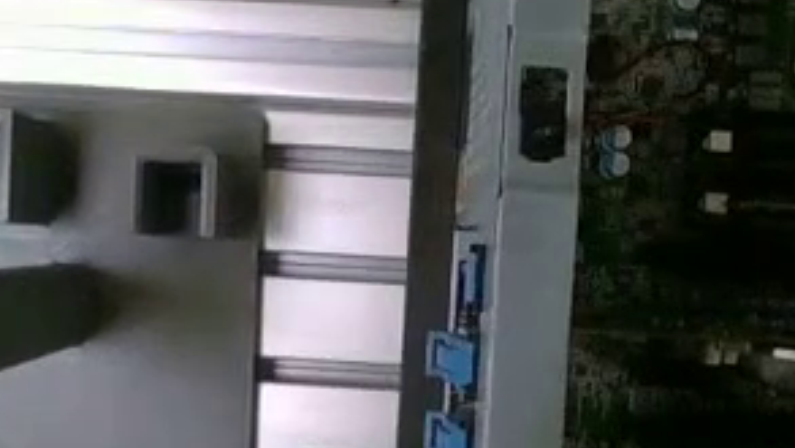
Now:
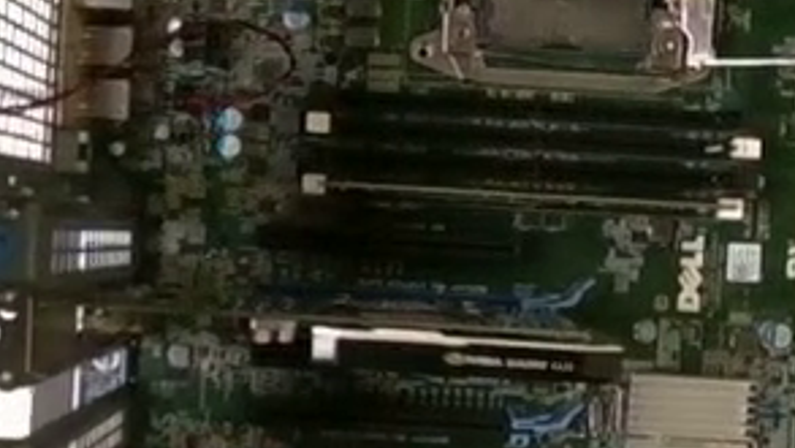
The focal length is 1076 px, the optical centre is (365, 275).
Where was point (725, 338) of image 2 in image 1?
out of view
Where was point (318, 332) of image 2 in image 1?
[781, 354]
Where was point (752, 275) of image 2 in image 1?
out of view
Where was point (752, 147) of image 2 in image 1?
out of view
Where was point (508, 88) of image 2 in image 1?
out of view
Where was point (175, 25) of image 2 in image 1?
hidden
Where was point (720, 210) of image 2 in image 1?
out of view
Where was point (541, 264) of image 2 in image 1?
out of view
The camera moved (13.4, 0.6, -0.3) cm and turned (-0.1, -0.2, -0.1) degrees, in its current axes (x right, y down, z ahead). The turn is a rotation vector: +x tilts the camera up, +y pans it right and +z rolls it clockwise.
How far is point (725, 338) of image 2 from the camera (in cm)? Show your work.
In image 1: out of view, so can't triangulate
Depth ≈ 37.5 cm
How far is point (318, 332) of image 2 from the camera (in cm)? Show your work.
In image 1: (781, 354)
Lens distortion: small
With the camera's turn undone = (781, 354) rotated by (0.1, 0.2, 0.1) degrees = (785, 353)
Shift in x = 785 - 318 = 467 px
Pixels from centre = 785 - 365 = 420 px
Depth = (focal length × move right - pixels from centre × move ahead) / shift = (1076 × 13.4 - 420 × (-0.3)) / 467 = (14418.4 - (-126)) / 467 = 14544.4 / 467 = 31.1 cm
